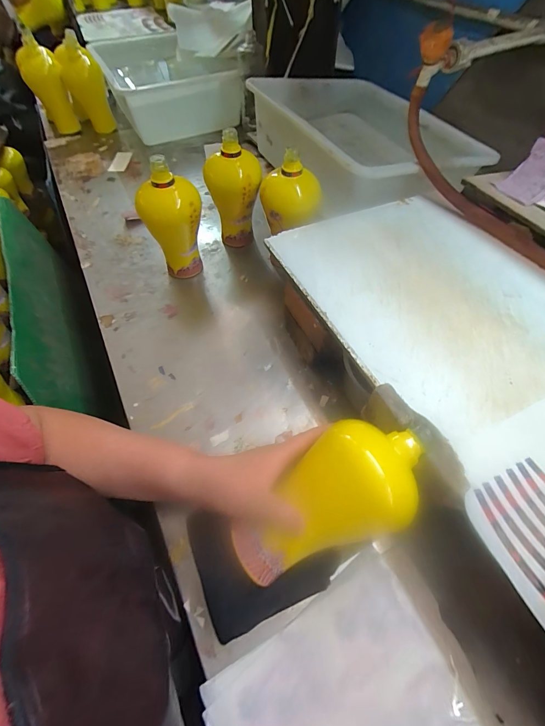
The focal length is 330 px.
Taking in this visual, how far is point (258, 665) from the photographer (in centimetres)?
33.9

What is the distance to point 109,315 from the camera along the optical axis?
0.58 m

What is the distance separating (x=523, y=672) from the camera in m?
0.34

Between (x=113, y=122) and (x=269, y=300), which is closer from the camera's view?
(x=269, y=300)

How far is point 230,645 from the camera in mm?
349

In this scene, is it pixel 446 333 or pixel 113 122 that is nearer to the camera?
pixel 446 333

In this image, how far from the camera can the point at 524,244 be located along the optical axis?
539mm

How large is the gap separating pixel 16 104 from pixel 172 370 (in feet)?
4.14

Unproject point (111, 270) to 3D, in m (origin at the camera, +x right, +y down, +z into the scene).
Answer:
(-0.322, -0.185, 0.648)

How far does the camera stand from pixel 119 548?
0.938ft

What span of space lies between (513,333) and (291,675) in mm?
473

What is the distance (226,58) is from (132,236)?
0.54 metres

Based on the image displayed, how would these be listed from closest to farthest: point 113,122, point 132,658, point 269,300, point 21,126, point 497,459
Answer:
point 132,658
point 497,459
point 269,300
point 113,122
point 21,126

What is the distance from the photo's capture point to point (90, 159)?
2.742 ft

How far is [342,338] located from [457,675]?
37.2 centimetres

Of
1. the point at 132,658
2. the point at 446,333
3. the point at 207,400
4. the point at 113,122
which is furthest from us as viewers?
the point at 113,122

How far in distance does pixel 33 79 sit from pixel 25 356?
0.76 m

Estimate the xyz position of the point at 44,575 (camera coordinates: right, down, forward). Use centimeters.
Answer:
(-15.2, 14.1, 22.0)

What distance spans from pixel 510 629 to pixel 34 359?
755 mm

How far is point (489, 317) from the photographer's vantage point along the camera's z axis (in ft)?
1.47

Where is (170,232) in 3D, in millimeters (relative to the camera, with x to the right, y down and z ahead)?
(-176, -225, 556)

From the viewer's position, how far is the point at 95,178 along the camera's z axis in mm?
808

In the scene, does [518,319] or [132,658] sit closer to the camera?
[132,658]
